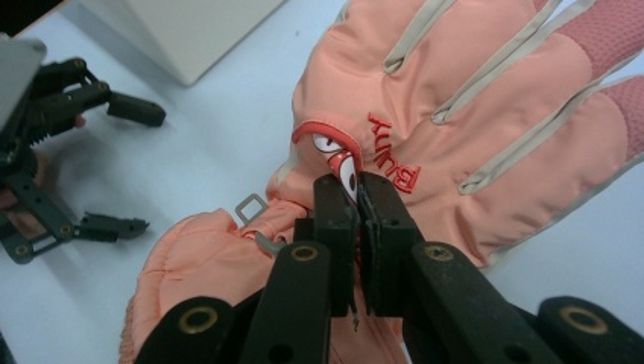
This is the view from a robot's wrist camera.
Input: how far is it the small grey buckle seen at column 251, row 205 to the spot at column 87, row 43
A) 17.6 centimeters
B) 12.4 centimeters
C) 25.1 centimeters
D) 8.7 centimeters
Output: C)
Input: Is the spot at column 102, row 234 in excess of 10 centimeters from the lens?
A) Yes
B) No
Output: A)
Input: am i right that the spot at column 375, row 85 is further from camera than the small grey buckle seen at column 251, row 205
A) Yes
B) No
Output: B)
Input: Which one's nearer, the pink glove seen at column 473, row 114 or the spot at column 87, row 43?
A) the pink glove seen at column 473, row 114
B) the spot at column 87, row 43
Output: A)
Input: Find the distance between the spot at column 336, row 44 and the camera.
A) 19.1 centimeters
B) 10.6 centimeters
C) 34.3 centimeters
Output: B)
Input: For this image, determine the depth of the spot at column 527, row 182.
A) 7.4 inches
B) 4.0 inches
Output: B)
